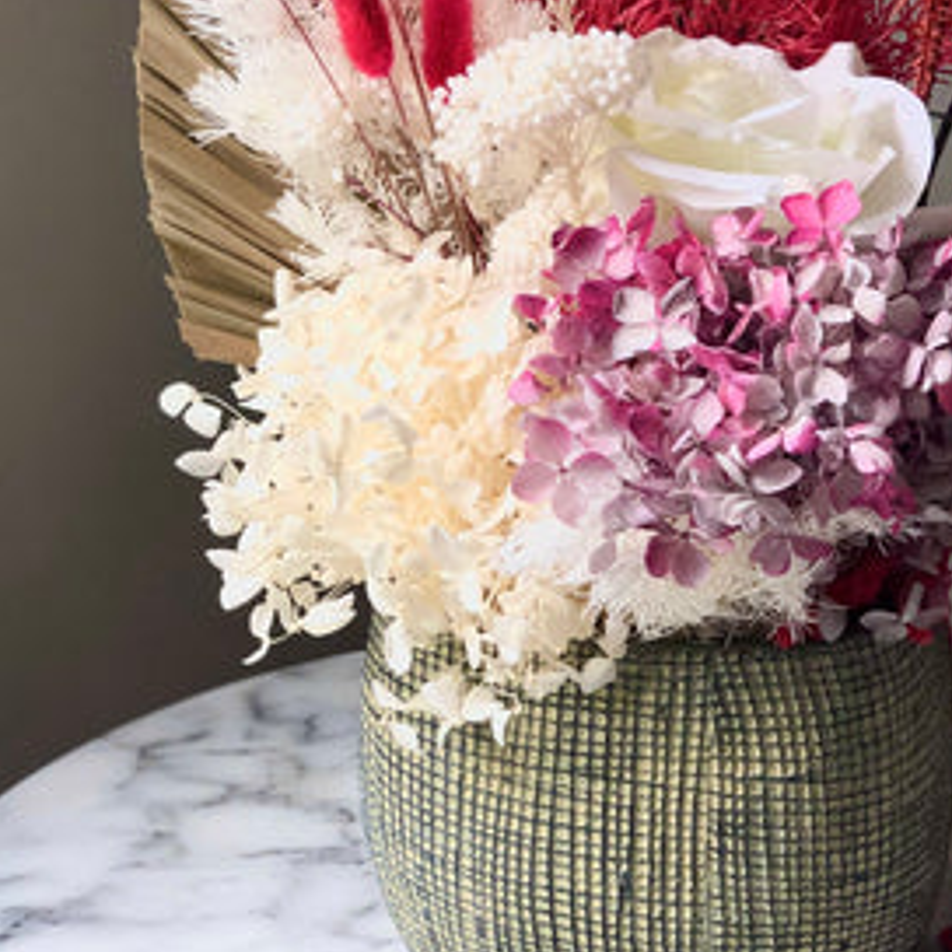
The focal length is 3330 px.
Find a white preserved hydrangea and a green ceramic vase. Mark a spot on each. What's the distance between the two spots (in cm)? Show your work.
White preserved hydrangea: pixel (390, 474), depth ≈ 78.8 cm
Green ceramic vase: pixel (677, 834), depth ≈ 80.7 cm
Offset in the image plane ≈ 11.2 cm
Depth offset = 80.7 − 78.8 = 1.9 cm
Straight-line distance = √(offset in the image plane² + depth offset²) = √(11.2² + 1.9²) = 11.4 cm
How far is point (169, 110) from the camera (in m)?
0.956
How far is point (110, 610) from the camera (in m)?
1.128
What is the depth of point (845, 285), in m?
0.770
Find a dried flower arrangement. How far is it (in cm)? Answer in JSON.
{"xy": [694, 138], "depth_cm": 80.4}
